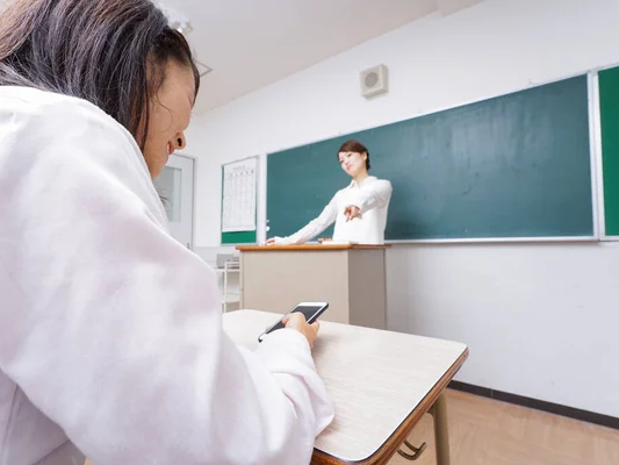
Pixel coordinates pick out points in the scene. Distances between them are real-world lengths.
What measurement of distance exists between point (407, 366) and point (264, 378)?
0.38 metres

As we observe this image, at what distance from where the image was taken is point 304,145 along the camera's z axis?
8.91 feet

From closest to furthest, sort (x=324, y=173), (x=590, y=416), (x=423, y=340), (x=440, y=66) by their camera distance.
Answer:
(x=423, y=340) < (x=590, y=416) < (x=440, y=66) < (x=324, y=173)

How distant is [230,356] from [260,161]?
295cm

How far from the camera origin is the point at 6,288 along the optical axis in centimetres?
24

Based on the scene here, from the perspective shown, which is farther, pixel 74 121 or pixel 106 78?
pixel 106 78

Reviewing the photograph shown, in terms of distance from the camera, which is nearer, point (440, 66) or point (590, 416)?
point (590, 416)

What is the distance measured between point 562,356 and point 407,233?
41.2 inches

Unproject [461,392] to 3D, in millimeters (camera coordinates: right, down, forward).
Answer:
(939, 986, 1944)

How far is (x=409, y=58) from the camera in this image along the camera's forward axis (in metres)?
2.23

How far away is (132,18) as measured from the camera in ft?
1.44

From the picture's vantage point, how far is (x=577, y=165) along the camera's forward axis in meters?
1.61

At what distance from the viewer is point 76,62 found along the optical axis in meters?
0.39

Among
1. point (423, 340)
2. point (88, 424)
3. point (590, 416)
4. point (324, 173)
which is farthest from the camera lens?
point (324, 173)

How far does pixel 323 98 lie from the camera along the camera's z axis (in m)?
2.69

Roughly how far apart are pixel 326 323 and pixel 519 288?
4.63 ft

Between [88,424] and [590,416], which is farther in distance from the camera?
[590,416]

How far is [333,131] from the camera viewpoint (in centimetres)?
258

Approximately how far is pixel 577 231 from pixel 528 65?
3.17 ft

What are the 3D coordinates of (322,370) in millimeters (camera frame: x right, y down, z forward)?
(23, 252, 575)

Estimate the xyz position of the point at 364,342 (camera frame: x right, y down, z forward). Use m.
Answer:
(0.13, 0.26, 0.75)

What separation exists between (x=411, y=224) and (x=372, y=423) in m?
1.85

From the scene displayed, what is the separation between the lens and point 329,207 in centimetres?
220
